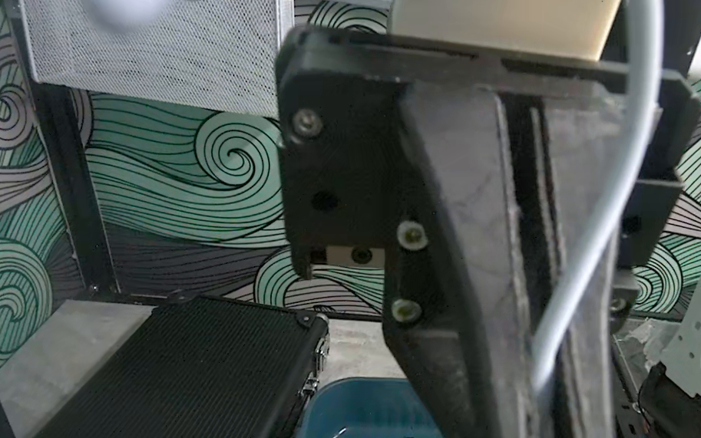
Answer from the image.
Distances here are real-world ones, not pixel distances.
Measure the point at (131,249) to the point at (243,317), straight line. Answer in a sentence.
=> I'd say 0.28m.
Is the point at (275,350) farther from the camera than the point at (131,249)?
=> nope
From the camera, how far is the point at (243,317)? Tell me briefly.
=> Maybe 0.67m.
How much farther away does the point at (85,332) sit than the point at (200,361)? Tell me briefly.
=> Close to 0.14m.
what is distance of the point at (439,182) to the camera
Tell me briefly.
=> Around 0.09m.
